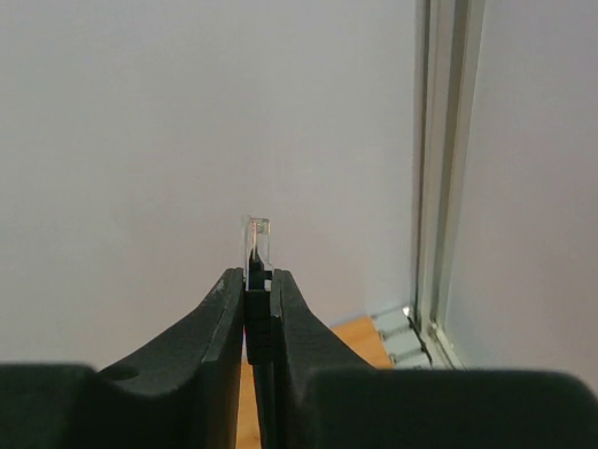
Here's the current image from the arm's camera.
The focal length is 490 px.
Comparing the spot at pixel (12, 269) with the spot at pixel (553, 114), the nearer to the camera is the spot at pixel (553, 114).
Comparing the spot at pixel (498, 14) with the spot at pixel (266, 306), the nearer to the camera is the spot at pixel (266, 306).
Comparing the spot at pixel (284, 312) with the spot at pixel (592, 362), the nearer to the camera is the spot at pixel (284, 312).
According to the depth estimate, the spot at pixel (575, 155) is 24.0cm from the camera.
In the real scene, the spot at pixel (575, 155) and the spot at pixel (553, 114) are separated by 2.3cm, point to point.
